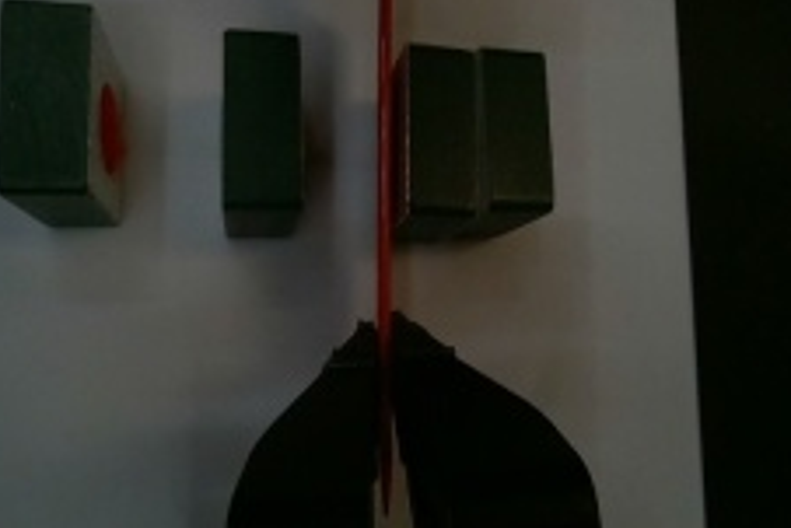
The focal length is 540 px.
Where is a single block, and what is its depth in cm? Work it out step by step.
Location: (267, 131)
Edge pixels: (225, 132), (302, 132)
Apparent span = 302 - 225 = 77 px
Real span ≈ 1.7 cm
Distance from the camera = focal length × real span / apparent span = 540 × 1.7 / 77 = 11.9 cm
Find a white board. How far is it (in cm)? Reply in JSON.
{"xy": [169, 368], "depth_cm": 14.1}
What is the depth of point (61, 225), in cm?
13.8
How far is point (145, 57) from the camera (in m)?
0.15
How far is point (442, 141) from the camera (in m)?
0.12
